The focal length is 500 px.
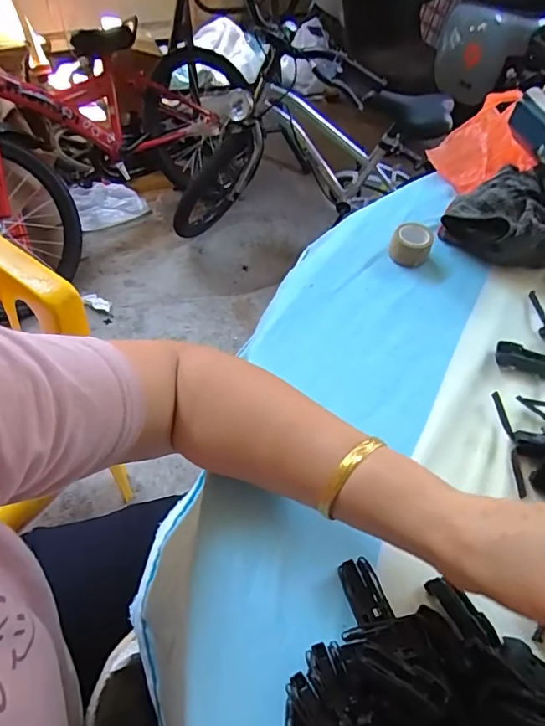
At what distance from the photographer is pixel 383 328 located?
0.454 meters

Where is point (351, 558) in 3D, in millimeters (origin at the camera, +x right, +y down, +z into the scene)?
(50, 127, 324)

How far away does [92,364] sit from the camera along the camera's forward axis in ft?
0.910

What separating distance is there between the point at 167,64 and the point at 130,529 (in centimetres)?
171.0

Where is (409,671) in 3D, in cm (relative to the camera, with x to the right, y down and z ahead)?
(7.1, 16.1, 26.1)

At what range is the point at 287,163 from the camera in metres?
2.153

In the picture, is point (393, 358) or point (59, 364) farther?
point (393, 358)

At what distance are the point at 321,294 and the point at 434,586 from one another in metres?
0.262

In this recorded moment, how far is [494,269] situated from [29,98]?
1426 millimetres

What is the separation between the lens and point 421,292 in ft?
1.592

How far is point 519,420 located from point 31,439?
35.3cm

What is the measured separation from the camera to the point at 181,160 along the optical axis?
1885 mm

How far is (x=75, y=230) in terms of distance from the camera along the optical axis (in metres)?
1.593

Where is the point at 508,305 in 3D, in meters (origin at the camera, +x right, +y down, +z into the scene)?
(0.218, -0.053, 0.477)

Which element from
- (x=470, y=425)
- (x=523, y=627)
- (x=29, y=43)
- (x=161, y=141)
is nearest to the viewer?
(x=523, y=627)

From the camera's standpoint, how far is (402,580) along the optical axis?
323mm

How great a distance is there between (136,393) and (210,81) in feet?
7.882

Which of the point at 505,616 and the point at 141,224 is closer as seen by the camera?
the point at 505,616

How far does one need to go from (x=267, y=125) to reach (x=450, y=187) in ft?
5.040

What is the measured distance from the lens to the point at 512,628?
1.006ft

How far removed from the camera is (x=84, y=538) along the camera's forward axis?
58.3cm

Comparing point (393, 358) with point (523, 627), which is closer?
point (523, 627)

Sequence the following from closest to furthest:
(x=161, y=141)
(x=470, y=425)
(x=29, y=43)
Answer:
(x=470, y=425) → (x=161, y=141) → (x=29, y=43)
